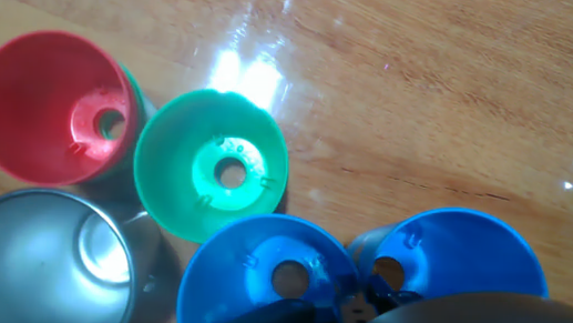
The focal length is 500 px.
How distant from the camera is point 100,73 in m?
0.307

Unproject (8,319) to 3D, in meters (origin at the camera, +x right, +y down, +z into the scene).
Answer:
(-0.149, 0.084, 0.264)

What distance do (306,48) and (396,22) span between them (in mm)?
70

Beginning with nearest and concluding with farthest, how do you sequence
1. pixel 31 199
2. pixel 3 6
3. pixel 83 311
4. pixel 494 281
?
pixel 494 281, pixel 31 199, pixel 83 311, pixel 3 6

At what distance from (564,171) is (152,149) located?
302mm

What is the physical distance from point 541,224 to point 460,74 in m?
0.128

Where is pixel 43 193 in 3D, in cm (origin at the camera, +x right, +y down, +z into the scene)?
(-11.7, 1.6, 24.0)

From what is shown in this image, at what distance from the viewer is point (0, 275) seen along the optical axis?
26.9 cm

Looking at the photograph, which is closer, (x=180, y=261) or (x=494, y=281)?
(x=494, y=281)

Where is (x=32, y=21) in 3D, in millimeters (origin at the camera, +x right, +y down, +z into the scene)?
(-186, -102, 367)

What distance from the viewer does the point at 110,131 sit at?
0.348m

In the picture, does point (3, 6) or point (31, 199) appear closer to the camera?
point (31, 199)

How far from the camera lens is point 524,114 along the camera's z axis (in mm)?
383

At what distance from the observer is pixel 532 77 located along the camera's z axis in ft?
1.257

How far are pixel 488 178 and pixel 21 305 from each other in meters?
0.325

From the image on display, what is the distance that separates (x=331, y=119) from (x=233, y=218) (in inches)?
4.18

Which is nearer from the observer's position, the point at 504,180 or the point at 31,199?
the point at 31,199

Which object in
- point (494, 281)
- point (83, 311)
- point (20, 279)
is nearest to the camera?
point (494, 281)

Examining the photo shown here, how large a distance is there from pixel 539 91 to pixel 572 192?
0.080m

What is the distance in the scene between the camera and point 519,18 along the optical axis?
0.383 metres

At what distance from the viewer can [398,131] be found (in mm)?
379

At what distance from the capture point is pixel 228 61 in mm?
374

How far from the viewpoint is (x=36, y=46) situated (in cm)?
25.1
